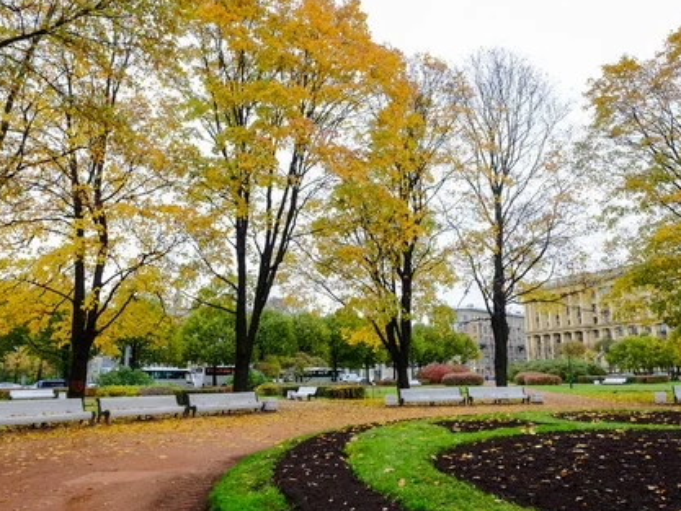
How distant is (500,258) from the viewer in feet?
74.6

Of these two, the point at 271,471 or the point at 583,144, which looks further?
the point at 583,144

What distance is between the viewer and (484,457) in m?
8.01

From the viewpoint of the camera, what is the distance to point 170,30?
983 centimetres

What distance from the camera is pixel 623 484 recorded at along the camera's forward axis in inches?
241

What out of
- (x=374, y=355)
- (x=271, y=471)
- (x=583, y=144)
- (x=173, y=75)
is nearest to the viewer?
(x=271, y=471)

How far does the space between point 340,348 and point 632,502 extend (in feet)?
165

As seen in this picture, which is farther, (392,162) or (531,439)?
(392,162)

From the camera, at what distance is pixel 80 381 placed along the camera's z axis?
16.9 metres

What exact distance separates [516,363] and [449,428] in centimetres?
4459

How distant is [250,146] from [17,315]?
8590 millimetres

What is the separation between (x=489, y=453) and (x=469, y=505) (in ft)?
10.2

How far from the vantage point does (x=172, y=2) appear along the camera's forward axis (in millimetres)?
9767

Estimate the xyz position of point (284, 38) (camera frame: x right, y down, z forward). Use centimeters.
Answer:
(-168, -656, 1675)

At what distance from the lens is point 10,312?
16383mm

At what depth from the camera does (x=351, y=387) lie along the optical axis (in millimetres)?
26954

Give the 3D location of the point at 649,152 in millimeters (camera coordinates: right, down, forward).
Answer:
(11406, -3800, 20325)

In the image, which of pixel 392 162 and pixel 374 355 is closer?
pixel 392 162

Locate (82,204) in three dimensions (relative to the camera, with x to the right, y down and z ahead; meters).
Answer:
(-7.55, -1.48, 16.25)

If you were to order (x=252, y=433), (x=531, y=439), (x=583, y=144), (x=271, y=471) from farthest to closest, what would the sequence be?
(x=583, y=144)
(x=252, y=433)
(x=531, y=439)
(x=271, y=471)

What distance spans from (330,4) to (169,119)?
20.7 feet

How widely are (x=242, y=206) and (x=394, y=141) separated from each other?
550cm

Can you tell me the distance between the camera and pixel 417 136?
21685 mm
